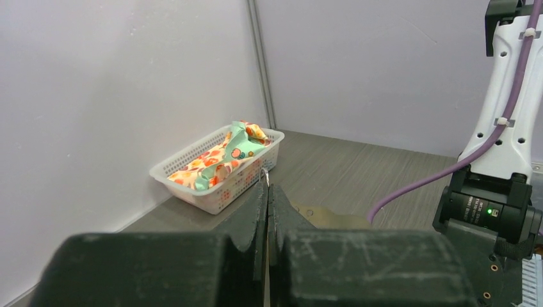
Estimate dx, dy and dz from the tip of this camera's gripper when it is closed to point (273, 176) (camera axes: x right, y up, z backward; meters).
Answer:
(0.010, -0.046, -0.699)

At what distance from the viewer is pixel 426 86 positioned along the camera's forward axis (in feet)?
2.517

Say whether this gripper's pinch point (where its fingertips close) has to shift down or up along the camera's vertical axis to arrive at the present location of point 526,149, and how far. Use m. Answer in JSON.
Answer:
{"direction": "up", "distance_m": 0.024}

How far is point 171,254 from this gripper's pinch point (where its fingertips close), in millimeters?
117

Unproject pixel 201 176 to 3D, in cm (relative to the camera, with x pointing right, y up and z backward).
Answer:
(-16.8, -5.2, -66.6)

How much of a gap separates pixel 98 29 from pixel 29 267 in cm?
57.2

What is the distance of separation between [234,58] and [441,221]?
33.73 inches

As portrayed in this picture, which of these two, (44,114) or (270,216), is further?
(44,114)

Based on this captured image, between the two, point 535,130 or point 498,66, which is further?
point 535,130

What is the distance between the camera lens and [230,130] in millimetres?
939

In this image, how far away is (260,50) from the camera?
3.440 feet

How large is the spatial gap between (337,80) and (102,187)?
0.769 m

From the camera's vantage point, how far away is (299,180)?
0.809 m

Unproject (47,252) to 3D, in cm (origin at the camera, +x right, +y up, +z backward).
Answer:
(-53.2, -23.1, -64.9)

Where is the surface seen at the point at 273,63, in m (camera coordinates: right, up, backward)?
(0.009, 0.349, -1.052)

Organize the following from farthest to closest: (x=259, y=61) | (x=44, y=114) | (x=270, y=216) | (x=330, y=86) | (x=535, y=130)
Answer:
(x=259, y=61), (x=330, y=86), (x=535, y=130), (x=44, y=114), (x=270, y=216)

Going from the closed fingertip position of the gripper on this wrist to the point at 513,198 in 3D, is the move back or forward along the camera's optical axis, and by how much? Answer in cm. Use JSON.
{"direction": "forward", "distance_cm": 12.4}

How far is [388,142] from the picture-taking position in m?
0.904

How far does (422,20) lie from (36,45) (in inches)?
35.11

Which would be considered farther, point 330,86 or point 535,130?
point 330,86

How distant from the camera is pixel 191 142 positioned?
90.4 centimetres

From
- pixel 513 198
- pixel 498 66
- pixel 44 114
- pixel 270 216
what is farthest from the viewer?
pixel 44 114

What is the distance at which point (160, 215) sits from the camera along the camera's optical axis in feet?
2.521

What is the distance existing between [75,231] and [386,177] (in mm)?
819

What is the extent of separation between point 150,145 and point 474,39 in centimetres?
88.5

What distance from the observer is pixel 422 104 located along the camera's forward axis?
0.794 metres

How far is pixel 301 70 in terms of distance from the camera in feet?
3.249
